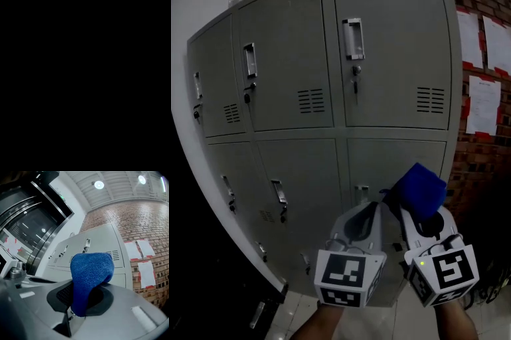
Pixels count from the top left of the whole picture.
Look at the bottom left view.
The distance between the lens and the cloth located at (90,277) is 0.069 metres.
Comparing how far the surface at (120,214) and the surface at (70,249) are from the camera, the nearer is the surface at (70,249).
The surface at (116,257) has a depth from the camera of 0.241 metres.
